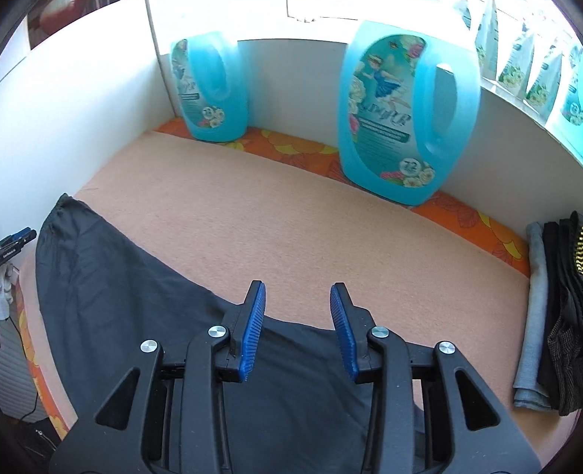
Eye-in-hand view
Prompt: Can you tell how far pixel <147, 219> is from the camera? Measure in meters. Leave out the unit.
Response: 0.287

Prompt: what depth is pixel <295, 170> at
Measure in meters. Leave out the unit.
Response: 0.321

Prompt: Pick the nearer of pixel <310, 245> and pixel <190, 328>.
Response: pixel <190, 328>

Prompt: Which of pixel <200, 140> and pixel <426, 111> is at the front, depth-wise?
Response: pixel <426, 111>

